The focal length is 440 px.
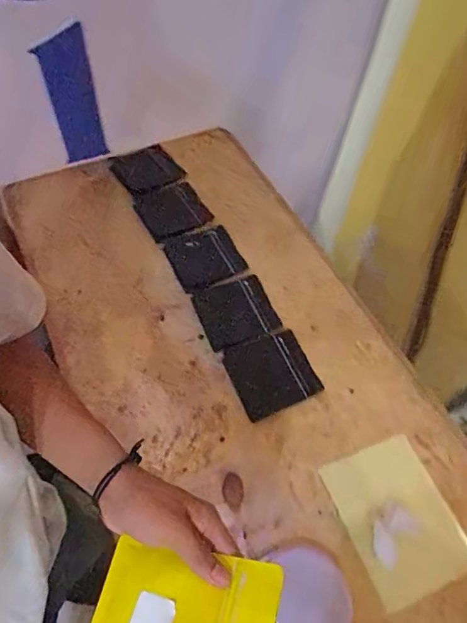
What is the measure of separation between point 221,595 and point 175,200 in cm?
83.7

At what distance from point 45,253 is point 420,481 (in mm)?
812

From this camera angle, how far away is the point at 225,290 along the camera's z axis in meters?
0.889

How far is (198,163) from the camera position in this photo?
109.5cm

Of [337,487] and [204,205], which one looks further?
[204,205]

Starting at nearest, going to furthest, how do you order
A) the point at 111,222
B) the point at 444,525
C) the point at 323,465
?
the point at 444,525
the point at 323,465
the point at 111,222

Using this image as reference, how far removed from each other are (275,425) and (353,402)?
14.4 cm

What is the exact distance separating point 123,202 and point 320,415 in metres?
0.624

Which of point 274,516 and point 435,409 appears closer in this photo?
point 274,516

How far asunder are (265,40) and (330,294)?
0.637 m

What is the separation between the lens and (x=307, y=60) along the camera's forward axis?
0.975 metres

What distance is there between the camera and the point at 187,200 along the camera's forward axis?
1023 millimetres

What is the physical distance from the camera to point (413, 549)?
64.0cm

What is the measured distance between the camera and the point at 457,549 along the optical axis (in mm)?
627

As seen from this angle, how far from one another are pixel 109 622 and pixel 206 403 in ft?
1.391

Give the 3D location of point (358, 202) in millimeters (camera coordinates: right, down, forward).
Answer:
(411, -358, 1451)

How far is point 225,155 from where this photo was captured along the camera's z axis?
3.667ft

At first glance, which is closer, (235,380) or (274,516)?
(274,516)

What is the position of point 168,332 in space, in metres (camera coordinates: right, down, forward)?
(-0.122, 0.040, 0.832)

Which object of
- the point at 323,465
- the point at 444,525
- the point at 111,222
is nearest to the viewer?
the point at 444,525

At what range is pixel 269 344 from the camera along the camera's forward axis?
82.9 cm

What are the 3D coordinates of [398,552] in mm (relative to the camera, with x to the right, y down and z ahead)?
(240, 352, 643)

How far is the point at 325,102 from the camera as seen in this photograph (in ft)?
3.646
